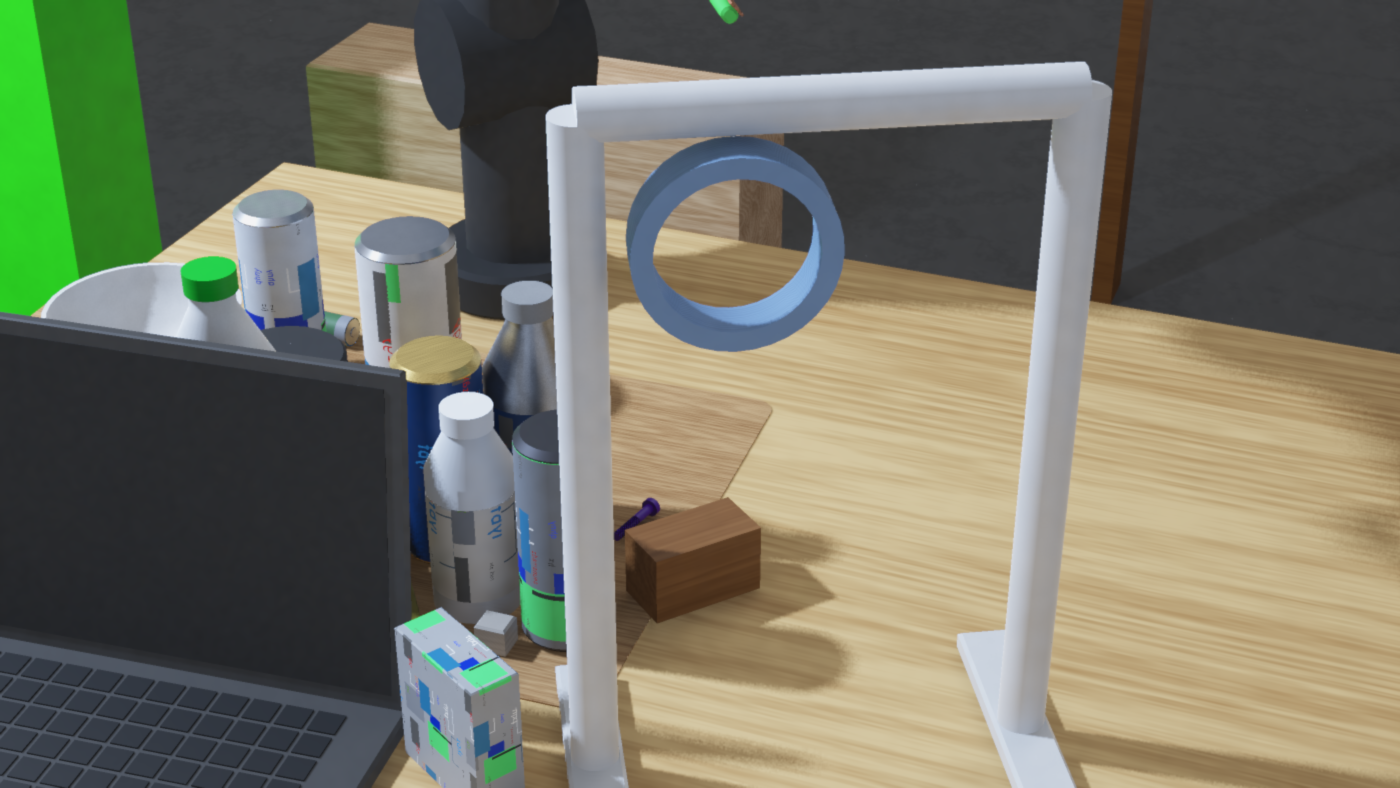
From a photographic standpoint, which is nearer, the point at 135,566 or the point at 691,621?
the point at 135,566

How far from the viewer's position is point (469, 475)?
116.5 cm

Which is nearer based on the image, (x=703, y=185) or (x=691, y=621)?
(x=703, y=185)

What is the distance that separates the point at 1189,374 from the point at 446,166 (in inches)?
61.46

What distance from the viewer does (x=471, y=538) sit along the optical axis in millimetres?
1182

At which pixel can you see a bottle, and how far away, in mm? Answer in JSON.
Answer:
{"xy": [471, 513], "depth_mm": 1173}

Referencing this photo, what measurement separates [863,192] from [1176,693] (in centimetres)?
282.4

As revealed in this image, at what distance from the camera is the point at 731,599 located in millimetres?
1235

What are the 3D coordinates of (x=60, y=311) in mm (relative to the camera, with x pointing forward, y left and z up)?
(1439, 440, 57)

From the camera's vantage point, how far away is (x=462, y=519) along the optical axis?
117.5 centimetres

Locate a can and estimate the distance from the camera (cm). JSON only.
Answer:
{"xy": [279, 260], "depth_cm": 138.1}

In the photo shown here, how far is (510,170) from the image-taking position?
1.495 meters

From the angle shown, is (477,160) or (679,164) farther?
(477,160)

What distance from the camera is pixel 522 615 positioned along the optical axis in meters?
1.193

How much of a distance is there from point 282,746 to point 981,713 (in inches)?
14.81

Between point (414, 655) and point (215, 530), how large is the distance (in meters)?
0.138

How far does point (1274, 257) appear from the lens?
3.698 meters

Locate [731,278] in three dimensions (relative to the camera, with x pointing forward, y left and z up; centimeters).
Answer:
(159.0, -2.4, 8.8)

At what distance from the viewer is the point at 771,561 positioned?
49.93 inches
